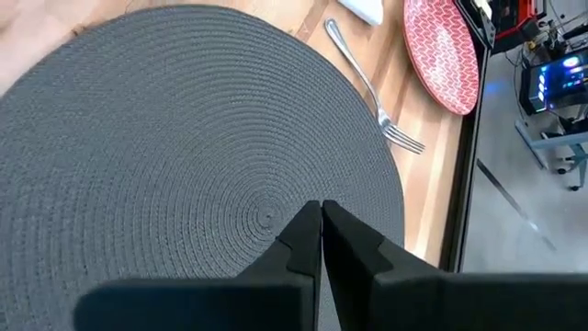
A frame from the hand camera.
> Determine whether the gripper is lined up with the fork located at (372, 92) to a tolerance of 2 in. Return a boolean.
False
